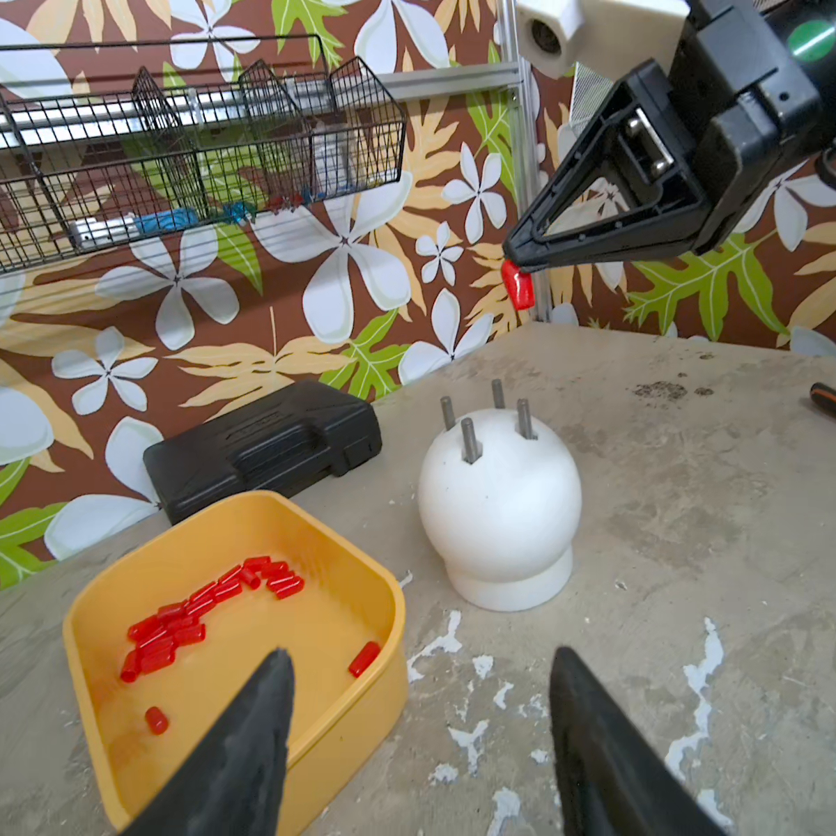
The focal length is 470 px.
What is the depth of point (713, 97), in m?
0.168
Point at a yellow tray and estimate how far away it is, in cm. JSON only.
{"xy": [347, 611], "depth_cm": 34.8}
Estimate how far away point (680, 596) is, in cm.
31.4
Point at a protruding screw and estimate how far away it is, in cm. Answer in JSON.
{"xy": [473, 451], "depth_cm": 30.1}
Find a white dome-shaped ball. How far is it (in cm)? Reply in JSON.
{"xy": [501, 509], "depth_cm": 29.0}
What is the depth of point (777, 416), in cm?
46.4
